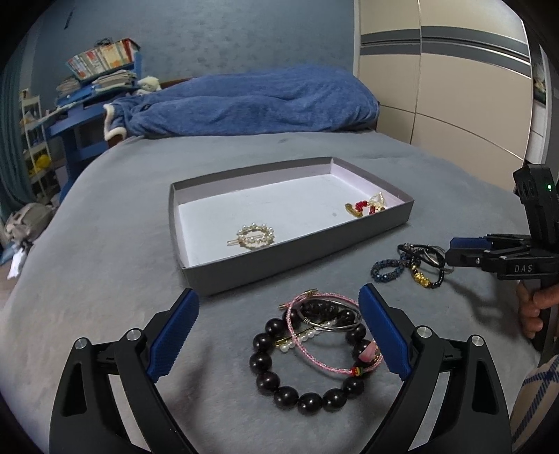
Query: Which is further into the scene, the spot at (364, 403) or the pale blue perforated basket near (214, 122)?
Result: No pale blue perforated basket in view, so I can't say.
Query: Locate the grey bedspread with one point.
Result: (104, 244)
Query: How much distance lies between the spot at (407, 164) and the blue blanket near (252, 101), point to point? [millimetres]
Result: 728 mm
